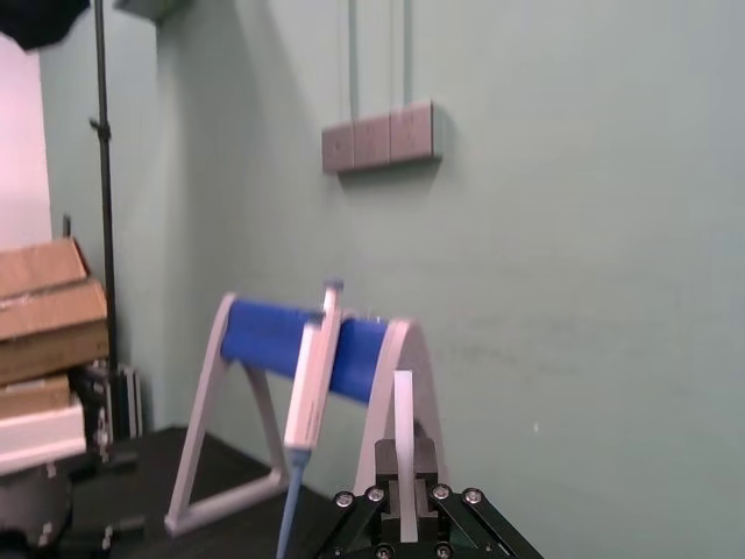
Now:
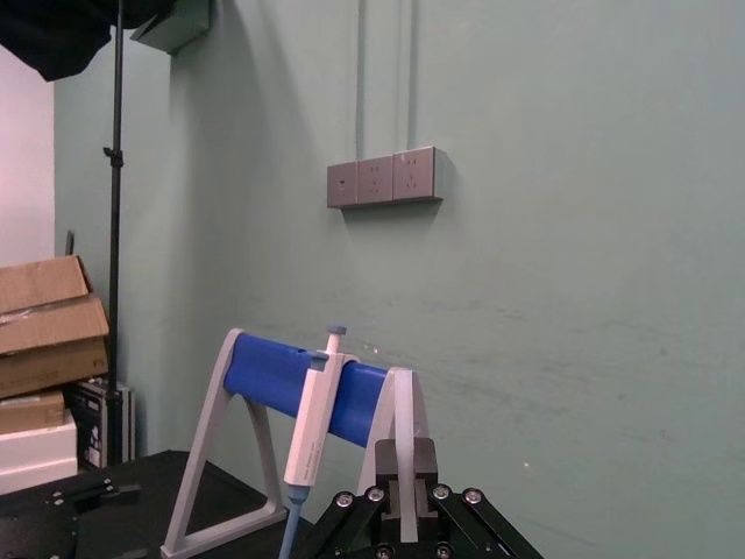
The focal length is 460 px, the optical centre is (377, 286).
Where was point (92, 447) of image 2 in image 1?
[100, 429]
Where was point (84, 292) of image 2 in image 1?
[82, 275]
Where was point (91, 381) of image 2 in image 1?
[95, 364]
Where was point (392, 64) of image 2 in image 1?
[385, 18]
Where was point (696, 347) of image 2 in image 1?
[711, 297]
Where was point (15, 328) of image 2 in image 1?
[15, 313]
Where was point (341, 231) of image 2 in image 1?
[339, 197]
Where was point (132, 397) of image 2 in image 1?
[136, 378]
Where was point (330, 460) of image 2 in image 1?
[332, 431]
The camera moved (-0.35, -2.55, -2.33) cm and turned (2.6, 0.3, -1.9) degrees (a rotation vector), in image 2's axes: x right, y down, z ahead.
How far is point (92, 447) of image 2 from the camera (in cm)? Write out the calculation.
Same point in image 1: (100, 429)
Lens distortion: small
Corrected for the turn = (100, 429) rotated by (-2.6, -0.3, 1.9) degrees = (88, 443)
Shift in x = 88 - 92 = -4 px, too small to triangulate
Depth ≈ 157.2 cm
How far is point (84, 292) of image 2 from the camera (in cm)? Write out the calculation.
Same point in image 1: (82, 275)
Lens distortion: small
Corrected for the turn = (82, 275) rotated by (-2.6, -0.3, 1.9) degrees = (79, 286)
Shift in y = 286 - 292 = -6 px, too small to triangulate
Depth ≈ 166.9 cm
